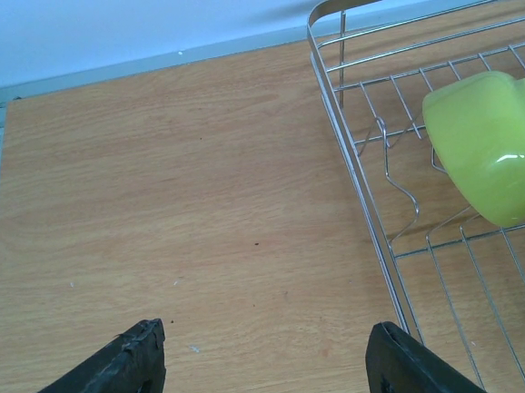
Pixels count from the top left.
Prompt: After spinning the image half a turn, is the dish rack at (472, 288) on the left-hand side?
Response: Yes.

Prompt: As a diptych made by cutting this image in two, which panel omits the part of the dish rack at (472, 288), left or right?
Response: Left.

